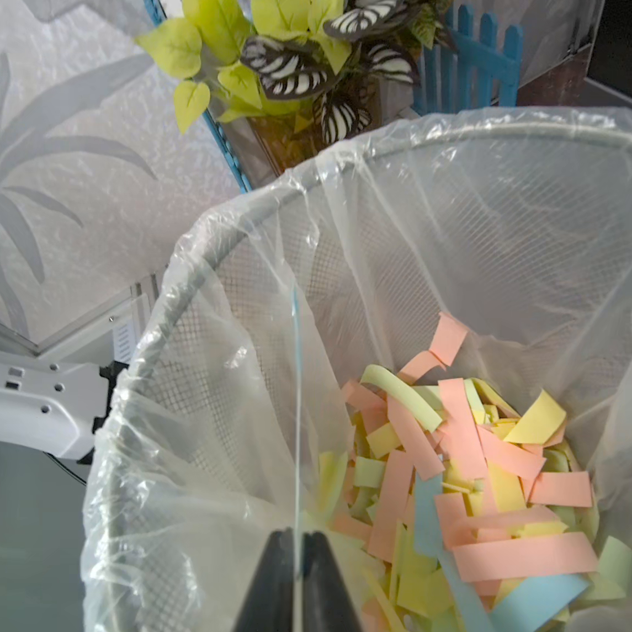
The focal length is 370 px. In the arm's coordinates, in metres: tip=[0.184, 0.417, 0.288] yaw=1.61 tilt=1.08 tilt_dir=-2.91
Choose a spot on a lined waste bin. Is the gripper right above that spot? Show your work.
Lined waste bin: at (494, 135)
Spot straight below the gripper: (395, 578)
Offset right in the image: about 0.085 m
Offset up in the image: about 0.142 m
Image right, in the arm's axes = (cos(yaw), sin(yaw)) = (cos(1.61), sin(1.61)) = (-0.039, 0.999)
Image up, in the arm's axes = (-sin(yaw), cos(yaw)) = (-0.999, -0.039)
Move = offset right * image right + offset up * image up = 0.085 * (-0.039, 0.999) + 0.142 * (-0.999, -0.039) = (-0.145, 0.079) m
Goal = tip + move = (0.184, 0.417) + (-0.145, 0.079) = (0.039, 0.496) m
Distance to move = sqrt((-0.145)^2 + 0.079^2) = 0.165 m
Lined up (within 0.02 m)? 0.165 >= 0.02, so no
